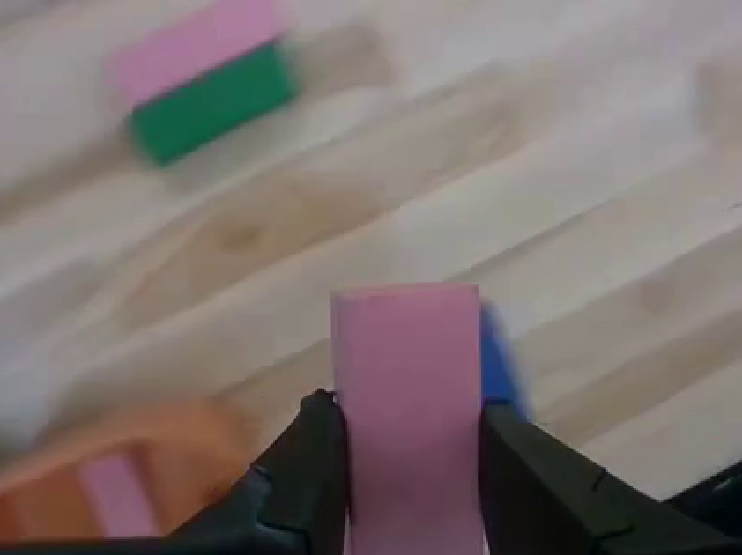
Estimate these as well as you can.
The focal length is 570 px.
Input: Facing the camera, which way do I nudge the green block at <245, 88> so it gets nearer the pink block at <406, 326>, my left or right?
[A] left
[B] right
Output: A
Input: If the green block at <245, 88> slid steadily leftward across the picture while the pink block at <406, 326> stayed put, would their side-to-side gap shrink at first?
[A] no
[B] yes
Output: A
